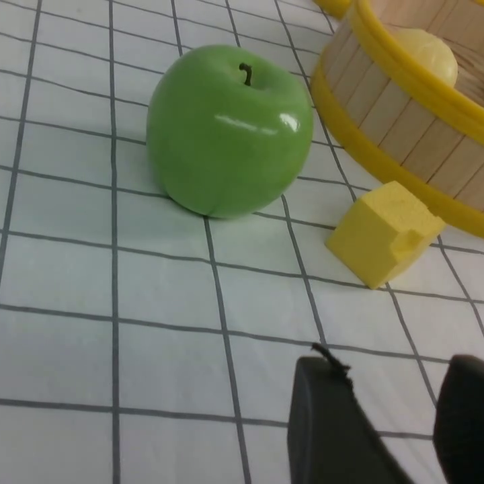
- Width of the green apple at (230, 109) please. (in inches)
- around 3.1 in
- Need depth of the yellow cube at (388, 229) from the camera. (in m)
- around 0.287 m
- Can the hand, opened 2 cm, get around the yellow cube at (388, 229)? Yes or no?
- no
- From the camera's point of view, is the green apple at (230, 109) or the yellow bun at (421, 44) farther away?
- the yellow bun
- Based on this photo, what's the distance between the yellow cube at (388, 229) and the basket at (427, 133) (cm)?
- around 9.1 cm
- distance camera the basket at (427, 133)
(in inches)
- around 13.5 in
